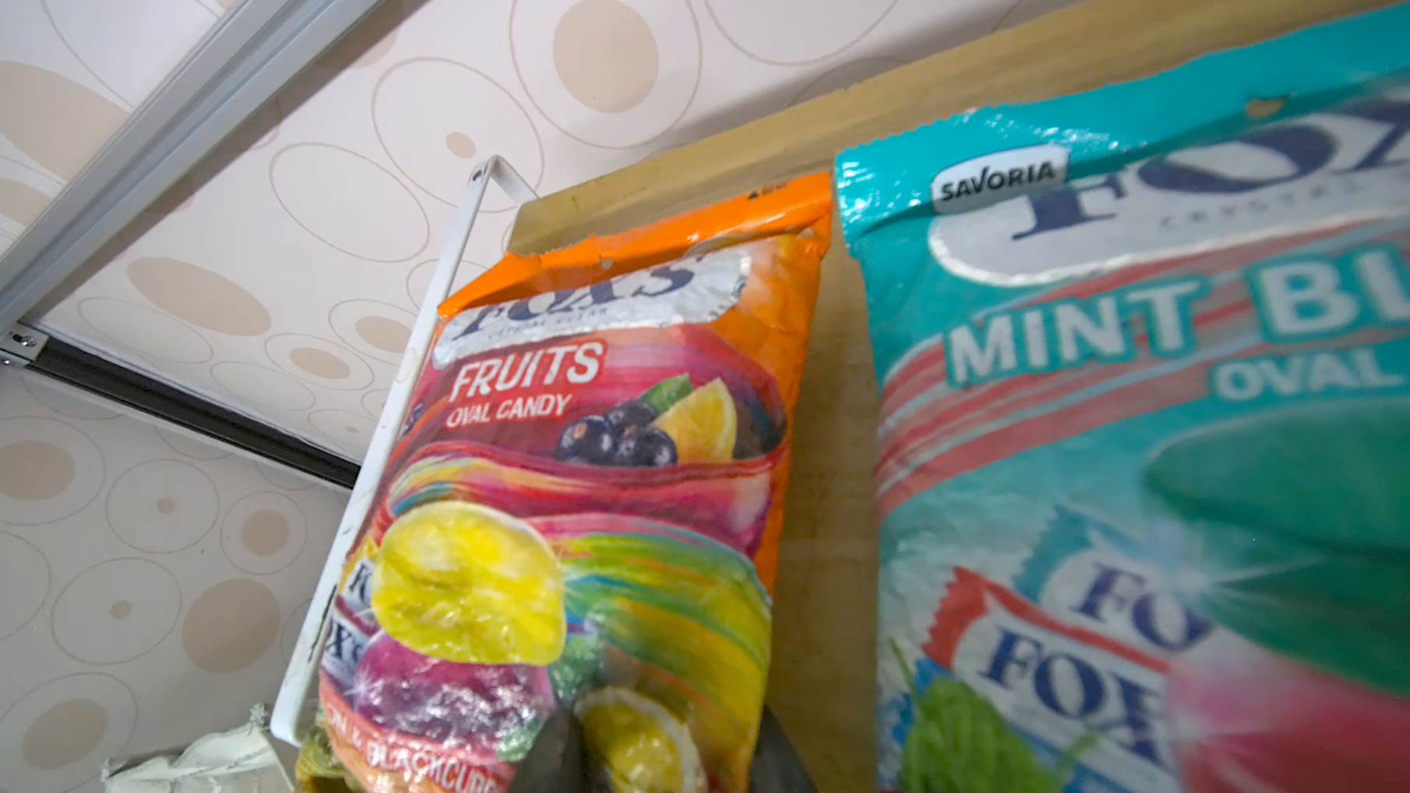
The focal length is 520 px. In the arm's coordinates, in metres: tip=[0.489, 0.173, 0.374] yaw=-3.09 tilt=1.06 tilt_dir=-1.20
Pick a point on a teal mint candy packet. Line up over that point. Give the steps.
Teal mint candy packet: pixel (1137, 269)
Spot straight below the gripper: (655, 734)
Error right in the image ≈ 0.088 m
Error up in the image ≈ 0.056 m
Image right, in the arm's axes = (cos(yaw), sin(yaw)) = (cos(-3.09), sin(-3.09)) = (-0.999, -0.052)
Image up, in the arm's axes = (-sin(yaw), cos(yaw)) = (0.052, -0.999)
Move = error right × image right + error up × image up = 0.088 × (-0.999, -0.052) + 0.056 × (0.052, -0.999) = (-0.085, -0.061) m
New position = tip + move = (0.489, 0.173) + (-0.085, -0.061) = (0.404, 0.112) m
Length of the move = √((-0.085)² + (-0.061)²) = 0.105 m
Lined up before moving (within 0.02 m)? 0.105 ≥ 0.02, so no
